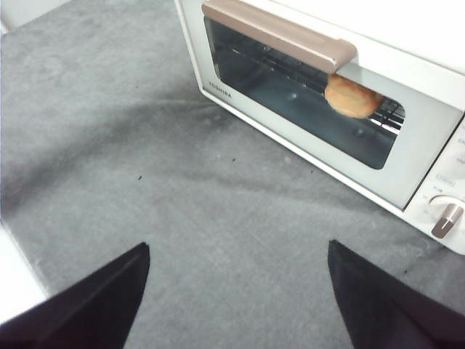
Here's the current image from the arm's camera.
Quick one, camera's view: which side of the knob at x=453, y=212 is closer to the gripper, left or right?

left

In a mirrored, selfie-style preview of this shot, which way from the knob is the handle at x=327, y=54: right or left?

right

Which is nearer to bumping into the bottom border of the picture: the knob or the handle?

the knob

